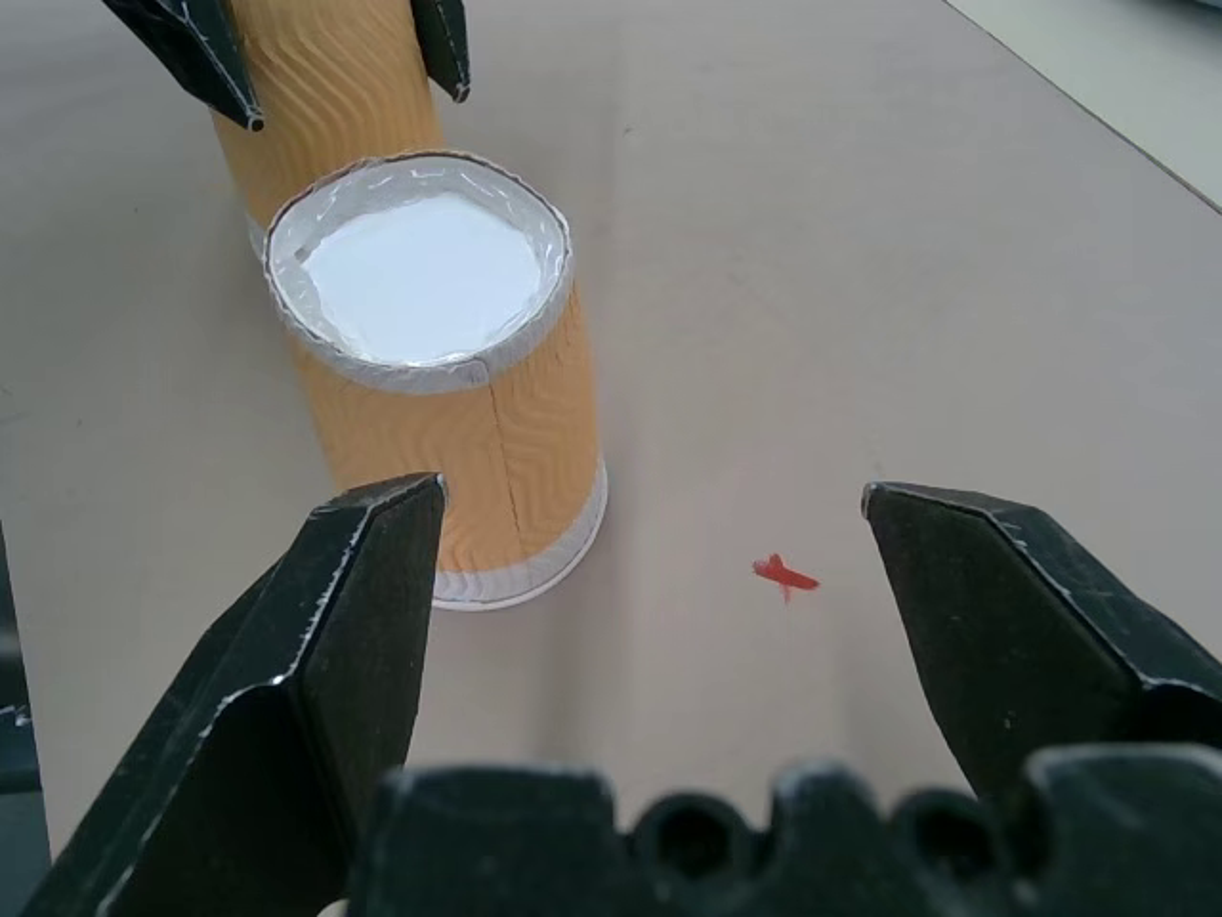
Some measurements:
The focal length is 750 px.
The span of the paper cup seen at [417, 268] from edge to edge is 0.06 m.
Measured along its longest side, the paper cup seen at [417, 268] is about 0.10 m.
